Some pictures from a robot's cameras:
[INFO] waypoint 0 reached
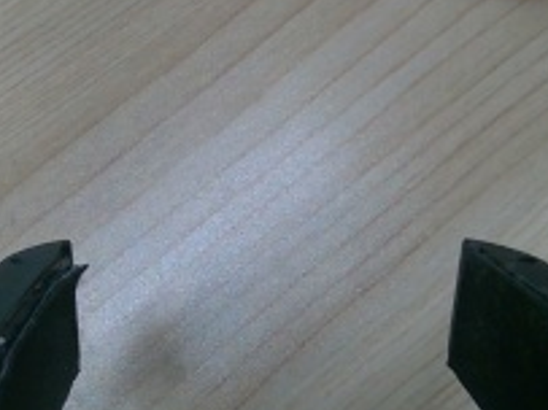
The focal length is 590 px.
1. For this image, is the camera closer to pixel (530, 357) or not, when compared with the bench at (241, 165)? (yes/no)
yes
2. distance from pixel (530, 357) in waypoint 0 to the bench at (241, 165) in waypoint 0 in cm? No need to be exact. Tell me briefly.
Straight line: 8 cm.
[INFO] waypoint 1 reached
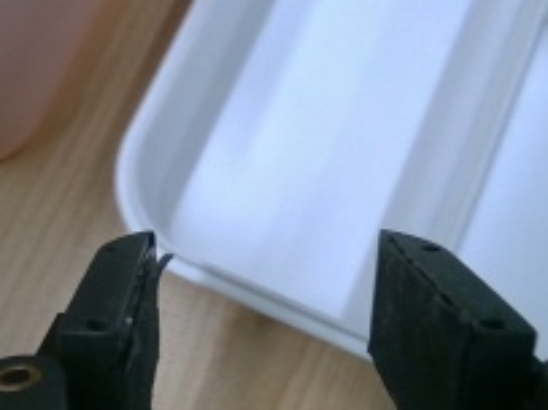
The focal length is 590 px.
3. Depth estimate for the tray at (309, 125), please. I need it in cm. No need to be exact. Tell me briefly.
Looks like 17 cm.
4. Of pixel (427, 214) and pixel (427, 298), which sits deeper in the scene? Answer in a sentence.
I'd go with pixel (427, 214).
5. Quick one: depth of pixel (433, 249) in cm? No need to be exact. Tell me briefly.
Somewhere near 10 cm.
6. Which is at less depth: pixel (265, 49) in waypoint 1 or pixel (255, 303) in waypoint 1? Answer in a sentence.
The closer one is pixel (255, 303) in waypoint 1.
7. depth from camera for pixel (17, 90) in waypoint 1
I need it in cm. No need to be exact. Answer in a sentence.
That's 15 cm.
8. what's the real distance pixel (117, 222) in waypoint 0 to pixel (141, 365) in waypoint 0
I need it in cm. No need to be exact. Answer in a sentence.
My estimate is 3 cm.
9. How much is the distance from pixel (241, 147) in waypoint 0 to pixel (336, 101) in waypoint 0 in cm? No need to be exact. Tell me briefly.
Roughly 3 cm in a straight line.
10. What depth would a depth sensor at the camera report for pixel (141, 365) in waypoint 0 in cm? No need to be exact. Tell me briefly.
13 cm or so.
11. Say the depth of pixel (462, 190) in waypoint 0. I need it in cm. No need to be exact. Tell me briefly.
Roughly 14 cm from the viewpoint.
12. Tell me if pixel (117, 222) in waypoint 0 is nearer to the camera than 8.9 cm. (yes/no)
no
